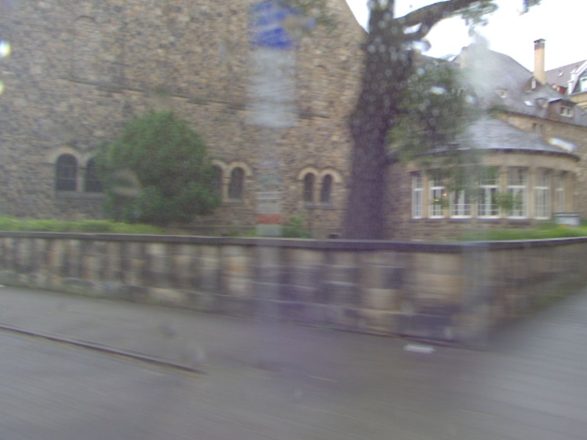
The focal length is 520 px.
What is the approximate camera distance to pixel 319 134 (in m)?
26.6

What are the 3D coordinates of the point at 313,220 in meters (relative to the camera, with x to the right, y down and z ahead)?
(1.05, 0.01, 26.48)

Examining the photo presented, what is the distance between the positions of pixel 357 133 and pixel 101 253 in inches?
221

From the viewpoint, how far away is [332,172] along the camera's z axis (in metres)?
27.0

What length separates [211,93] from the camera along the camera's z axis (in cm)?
2436

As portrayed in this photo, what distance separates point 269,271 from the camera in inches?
291

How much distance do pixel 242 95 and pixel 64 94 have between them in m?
7.22

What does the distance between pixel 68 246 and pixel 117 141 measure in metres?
10.9

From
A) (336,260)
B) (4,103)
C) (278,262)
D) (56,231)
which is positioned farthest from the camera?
(4,103)

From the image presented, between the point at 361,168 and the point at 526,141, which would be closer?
the point at 361,168

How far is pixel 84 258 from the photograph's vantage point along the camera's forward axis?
33.9ft

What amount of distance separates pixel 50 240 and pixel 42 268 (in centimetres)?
54

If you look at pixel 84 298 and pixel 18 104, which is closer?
pixel 84 298

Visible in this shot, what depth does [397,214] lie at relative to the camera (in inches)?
1174

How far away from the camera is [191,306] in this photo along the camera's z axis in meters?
8.40

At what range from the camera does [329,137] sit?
87.8ft

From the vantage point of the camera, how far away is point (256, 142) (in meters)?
25.1

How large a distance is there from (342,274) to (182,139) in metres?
16.0

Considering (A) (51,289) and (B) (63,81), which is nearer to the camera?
(A) (51,289)

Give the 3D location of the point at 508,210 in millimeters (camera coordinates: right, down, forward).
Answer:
(4617, -194, 10687)

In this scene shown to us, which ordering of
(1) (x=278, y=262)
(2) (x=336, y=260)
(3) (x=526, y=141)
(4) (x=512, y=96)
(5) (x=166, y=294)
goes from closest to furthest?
(2) (x=336, y=260) < (1) (x=278, y=262) < (5) (x=166, y=294) < (3) (x=526, y=141) < (4) (x=512, y=96)

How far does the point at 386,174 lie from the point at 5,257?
8297 millimetres

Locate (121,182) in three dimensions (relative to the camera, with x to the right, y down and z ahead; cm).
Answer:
(-627, -137, 2067)
